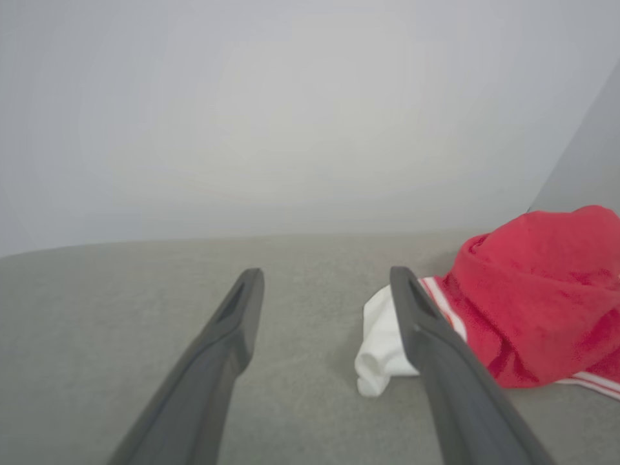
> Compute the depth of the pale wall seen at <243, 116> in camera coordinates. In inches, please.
The depth is 17.3 in.
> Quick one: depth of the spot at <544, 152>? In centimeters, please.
About 58.5 cm from the camera.
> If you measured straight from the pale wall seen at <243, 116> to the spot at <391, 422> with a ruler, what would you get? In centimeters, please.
My estimate is 39.4 cm.
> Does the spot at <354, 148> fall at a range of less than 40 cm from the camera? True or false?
false
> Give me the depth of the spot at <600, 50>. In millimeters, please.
It's 468 mm away.
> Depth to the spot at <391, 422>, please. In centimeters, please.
Roughly 21.6 cm from the viewpoint.
